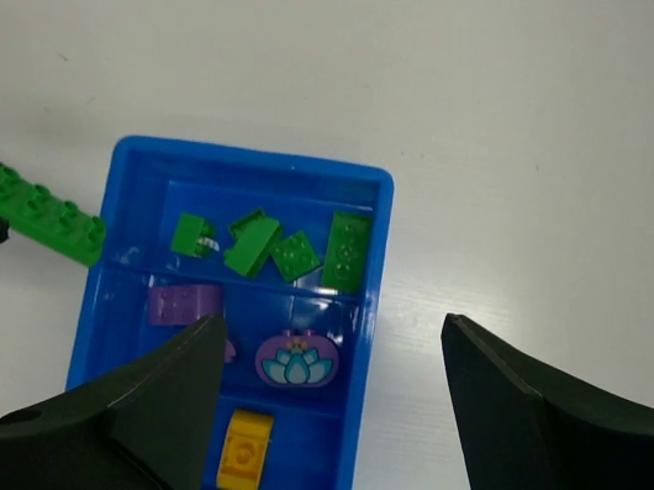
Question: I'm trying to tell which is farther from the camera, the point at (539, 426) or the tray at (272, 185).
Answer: tray at (272, 185)

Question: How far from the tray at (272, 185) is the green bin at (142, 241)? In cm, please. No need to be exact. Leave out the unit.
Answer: 11

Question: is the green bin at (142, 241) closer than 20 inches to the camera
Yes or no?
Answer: yes

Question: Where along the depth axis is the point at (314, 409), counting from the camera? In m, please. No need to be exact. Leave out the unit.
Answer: 0.35

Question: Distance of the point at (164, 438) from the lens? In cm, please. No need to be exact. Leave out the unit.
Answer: 10

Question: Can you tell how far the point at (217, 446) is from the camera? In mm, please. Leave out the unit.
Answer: 386

